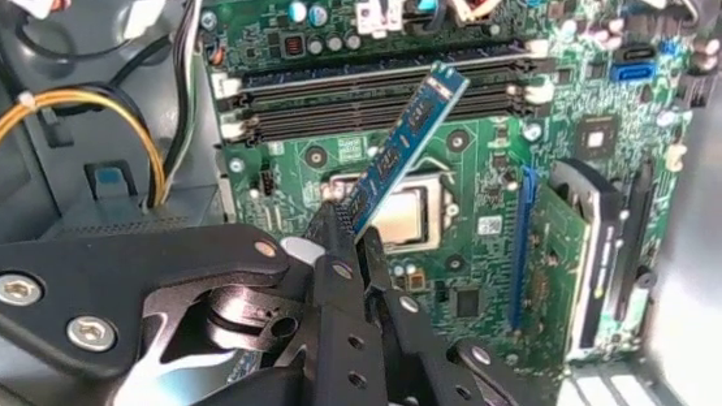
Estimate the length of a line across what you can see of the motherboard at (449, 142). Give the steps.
Real size: about 26.3 cm
Opposite edges: (209, 76), (669, 204)
Apparent size = sqrt((669 - 209)^2 + (204 - 76)^2) = 477 px
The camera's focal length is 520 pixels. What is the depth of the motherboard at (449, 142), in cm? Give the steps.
Depth = focal length * real size / apparent size = 520 * 26.3 / 477 = 28.7 cm
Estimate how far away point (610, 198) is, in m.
0.216
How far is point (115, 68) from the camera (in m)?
0.269
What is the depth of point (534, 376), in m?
0.298
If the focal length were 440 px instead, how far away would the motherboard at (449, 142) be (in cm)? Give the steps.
Depth = focal length * real size / apparent size = 440 * 26.3 / 477 = 24.3 cm
